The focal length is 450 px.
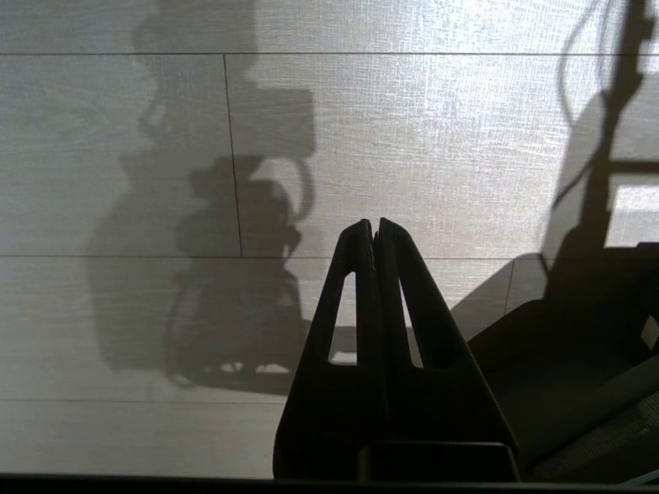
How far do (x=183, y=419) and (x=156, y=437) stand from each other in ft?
0.168

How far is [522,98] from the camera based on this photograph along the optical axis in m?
0.392

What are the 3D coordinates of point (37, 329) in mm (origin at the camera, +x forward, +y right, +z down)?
(512, -334, 95)

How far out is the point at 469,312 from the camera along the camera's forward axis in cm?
48.1

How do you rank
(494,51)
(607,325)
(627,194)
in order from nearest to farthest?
(494,51) → (627,194) → (607,325)

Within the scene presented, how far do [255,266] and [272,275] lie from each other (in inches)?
0.79

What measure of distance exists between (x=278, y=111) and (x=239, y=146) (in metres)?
0.049

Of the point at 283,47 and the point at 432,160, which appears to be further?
the point at 432,160

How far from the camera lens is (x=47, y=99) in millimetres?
408

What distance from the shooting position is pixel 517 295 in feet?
1.543

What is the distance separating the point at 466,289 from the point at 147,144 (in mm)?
348

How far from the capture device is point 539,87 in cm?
38.8

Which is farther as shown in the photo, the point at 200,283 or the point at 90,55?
the point at 200,283

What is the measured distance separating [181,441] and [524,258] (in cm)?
47.3

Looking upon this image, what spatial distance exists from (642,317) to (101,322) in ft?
1.859

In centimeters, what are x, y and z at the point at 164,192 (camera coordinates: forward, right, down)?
(43.8, -16.0, -5.4)

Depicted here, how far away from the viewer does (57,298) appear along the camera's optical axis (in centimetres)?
49.3

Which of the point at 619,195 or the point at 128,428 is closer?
the point at 619,195

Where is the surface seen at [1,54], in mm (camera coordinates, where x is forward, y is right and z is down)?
(394, -287, -169)

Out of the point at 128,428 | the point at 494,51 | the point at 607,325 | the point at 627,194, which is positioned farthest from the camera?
the point at 128,428

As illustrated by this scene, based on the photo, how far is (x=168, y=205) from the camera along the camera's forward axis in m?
0.443

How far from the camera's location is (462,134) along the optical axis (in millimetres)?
406

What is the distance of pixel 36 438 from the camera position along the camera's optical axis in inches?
22.93
